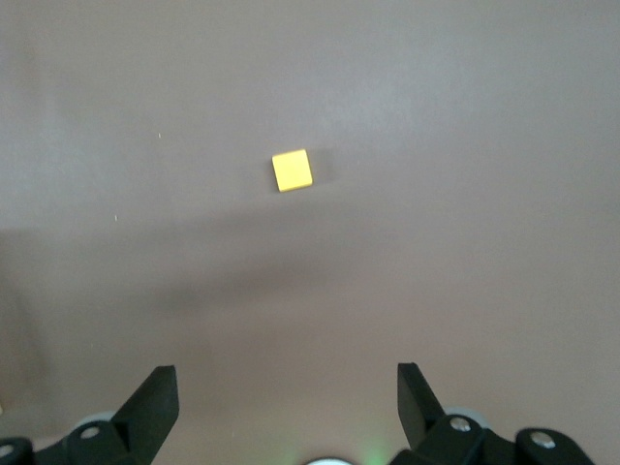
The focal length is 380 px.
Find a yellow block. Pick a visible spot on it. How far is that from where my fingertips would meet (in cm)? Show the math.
Where the fingertips would meet: pixel (287, 370), depth ≈ 16.4 cm
Yellow block: pixel (292, 167), depth ≈ 54.9 cm
Ahead = object depth - fingertip depth = 54.9 - 16.4 = 38.5 cm
Right of the fingertips ≈ -1.9 cm
Down from the fingertips ≈ -15.8 cm
Total distance = √(ahead² + right² + down²) = √(38.5² + (-1.9)² + (-15.8)²) = 41.7 cm
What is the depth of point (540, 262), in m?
0.612
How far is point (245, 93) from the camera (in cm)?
56.8
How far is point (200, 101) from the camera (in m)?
0.571
